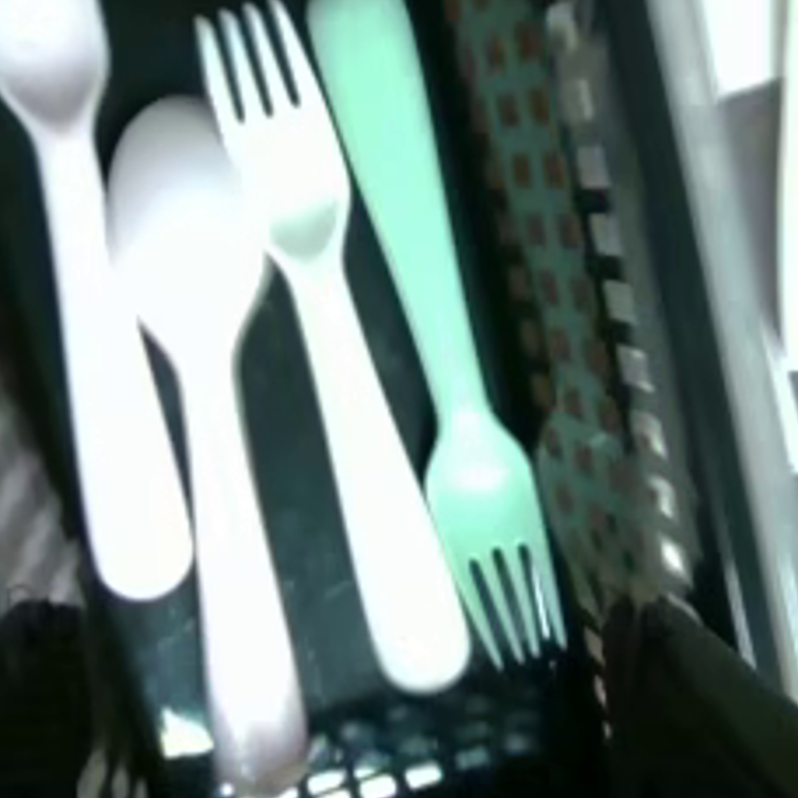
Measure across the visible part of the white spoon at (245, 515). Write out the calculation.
True size ≈ 15.3 cm
Edge pixels: (159, 102), (297, 763)
Size in pixels = √((297 - 159)² + (763 - 102)²) = 675 px
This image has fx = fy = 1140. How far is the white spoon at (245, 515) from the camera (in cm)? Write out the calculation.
Distance from the camera = focal length × true size / size in pixels = 1140 × 15.3 / 675 = 25.8 cm
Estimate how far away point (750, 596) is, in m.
0.19
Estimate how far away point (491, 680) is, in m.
0.27
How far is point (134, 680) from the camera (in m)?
0.25
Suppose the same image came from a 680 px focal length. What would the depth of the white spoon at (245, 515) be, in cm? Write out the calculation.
Distance from the camera = focal length × true size / size in pixels = 680 × 15.3 / 675 = 15.4 cm
